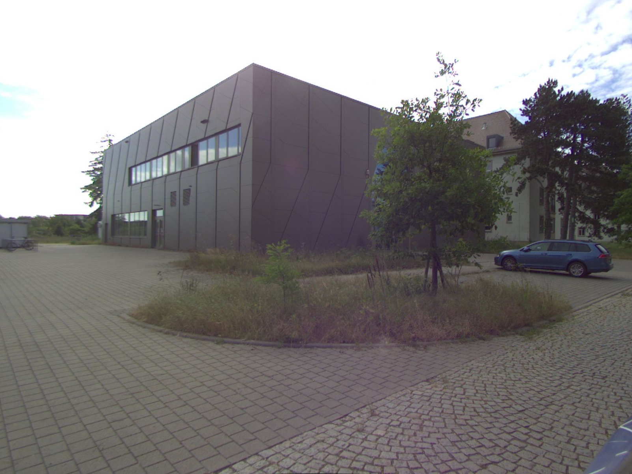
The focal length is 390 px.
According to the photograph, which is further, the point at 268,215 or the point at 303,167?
the point at 303,167

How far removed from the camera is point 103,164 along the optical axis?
42469 mm

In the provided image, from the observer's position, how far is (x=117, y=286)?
34.1 ft

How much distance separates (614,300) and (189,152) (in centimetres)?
2419

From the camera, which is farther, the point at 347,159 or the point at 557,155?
the point at 557,155

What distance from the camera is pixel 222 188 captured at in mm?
22985

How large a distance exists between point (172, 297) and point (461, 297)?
17.1ft

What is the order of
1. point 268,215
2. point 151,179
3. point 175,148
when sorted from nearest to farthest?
point 268,215
point 175,148
point 151,179

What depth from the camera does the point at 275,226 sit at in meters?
21.6

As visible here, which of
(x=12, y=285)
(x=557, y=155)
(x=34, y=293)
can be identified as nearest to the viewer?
(x=34, y=293)

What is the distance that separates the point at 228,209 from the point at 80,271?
373 inches

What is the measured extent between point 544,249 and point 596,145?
97.4 feet

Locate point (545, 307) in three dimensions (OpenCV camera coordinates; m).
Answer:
(4.62, 1.36, 7.90)

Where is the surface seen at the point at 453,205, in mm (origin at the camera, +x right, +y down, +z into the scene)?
(2882, -624, 8217)

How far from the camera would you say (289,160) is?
22.2 m

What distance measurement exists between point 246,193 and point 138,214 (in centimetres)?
1777

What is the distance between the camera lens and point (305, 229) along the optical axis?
2295 cm

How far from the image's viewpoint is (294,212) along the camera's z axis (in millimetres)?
22486

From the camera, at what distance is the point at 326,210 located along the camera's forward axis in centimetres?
2416

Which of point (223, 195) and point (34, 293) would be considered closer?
point (34, 293)

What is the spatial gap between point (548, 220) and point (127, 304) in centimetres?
4585

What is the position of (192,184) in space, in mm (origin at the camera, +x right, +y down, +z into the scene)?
(-8160, -3327, 25894)

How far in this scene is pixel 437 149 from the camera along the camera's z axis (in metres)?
9.76
